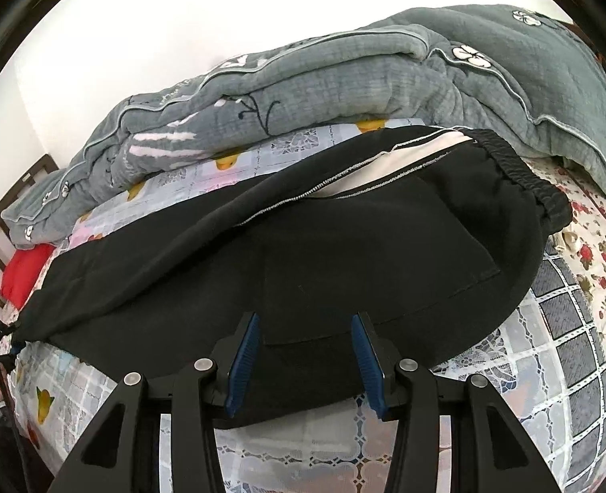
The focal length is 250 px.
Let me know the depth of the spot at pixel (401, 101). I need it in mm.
About 309 mm.
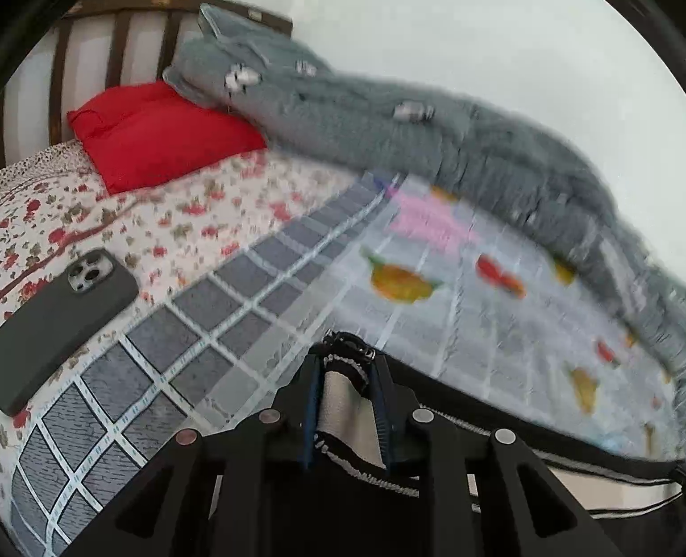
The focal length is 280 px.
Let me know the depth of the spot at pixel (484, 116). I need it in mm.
About 388 mm.
